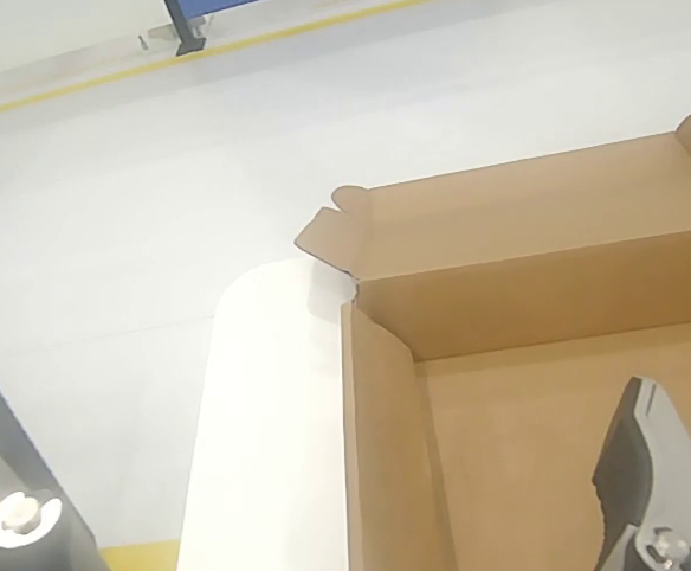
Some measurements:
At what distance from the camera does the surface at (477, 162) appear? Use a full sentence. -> Seen from the camera, the surface at (477, 162) lies at a depth of 180.9 cm.
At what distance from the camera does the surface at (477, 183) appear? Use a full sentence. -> Seen from the camera, the surface at (477, 183) lies at a depth of 58.6 cm.
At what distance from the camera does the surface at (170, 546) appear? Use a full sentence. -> Seen from the camera, the surface at (170, 546) lies at a depth of 113.7 cm.
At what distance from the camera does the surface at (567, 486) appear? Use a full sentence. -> Seen from the camera, the surface at (567, 486) lies at a depth of 31.0 cm.
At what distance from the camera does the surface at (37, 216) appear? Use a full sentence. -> Seen from the camera, the surface at (37, 216) lies at a depth of 224.0 cm.
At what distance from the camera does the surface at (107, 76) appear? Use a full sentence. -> Seen from the camera, the surface at (107, 76) lies at a depth of 310.8 cm.
